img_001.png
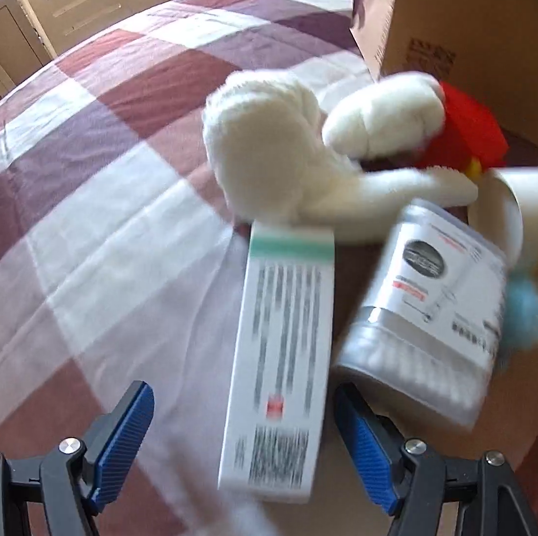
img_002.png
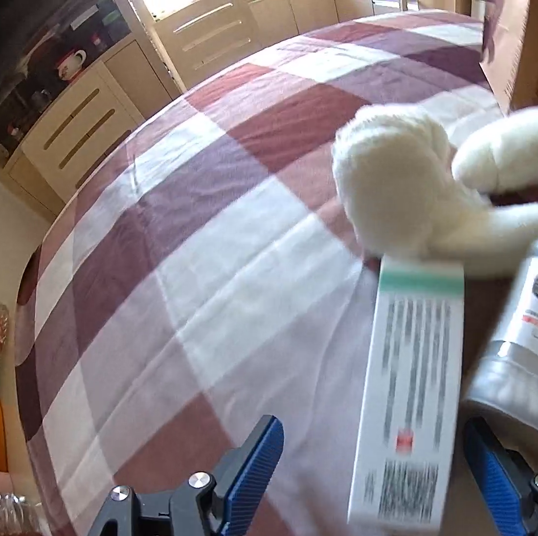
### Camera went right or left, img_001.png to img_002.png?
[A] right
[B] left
[B]

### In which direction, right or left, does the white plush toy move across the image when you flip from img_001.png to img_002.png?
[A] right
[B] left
[A]

